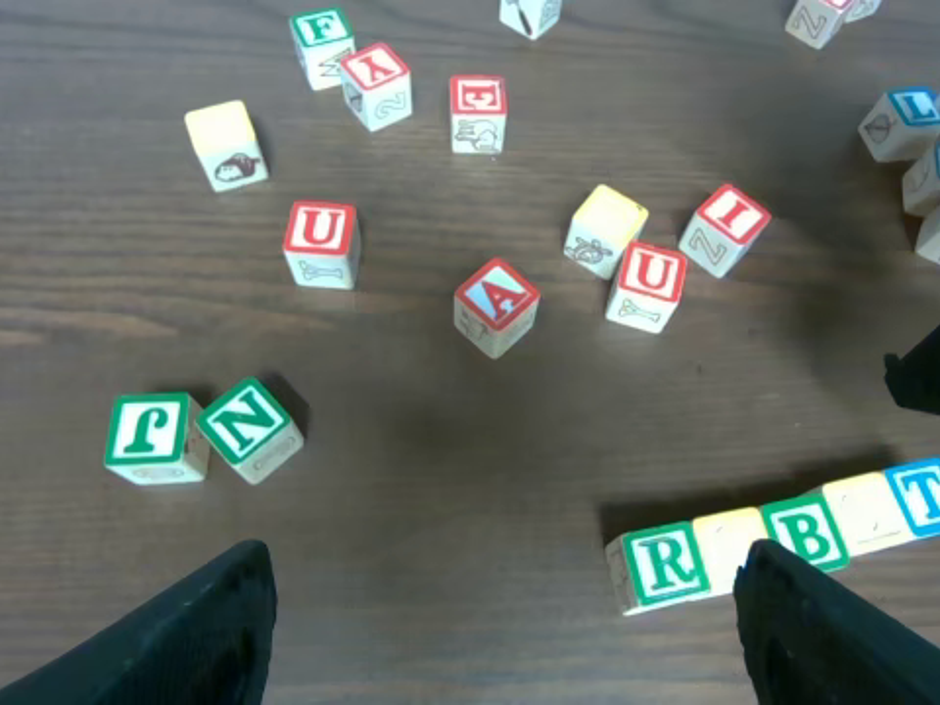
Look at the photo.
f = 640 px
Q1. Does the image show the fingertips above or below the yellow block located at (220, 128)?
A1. In the image, the fingertips are below the yellow block located at (220, 128).

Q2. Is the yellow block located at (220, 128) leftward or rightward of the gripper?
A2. Should be left.

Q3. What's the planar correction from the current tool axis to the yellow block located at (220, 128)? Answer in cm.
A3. The in-plane displacement from the gripper axis to the yellow block located at (220, 128) amounts to 14 cm to the left and 3 cm up.

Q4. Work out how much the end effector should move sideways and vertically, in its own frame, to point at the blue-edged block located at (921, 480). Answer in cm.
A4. The gripper should go 18 cm to the right and 10 cm down.

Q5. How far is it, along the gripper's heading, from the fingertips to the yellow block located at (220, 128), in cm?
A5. Still 27 cm.

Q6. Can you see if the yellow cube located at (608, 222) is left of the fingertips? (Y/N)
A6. N

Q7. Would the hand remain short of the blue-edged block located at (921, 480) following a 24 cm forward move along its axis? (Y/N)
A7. N

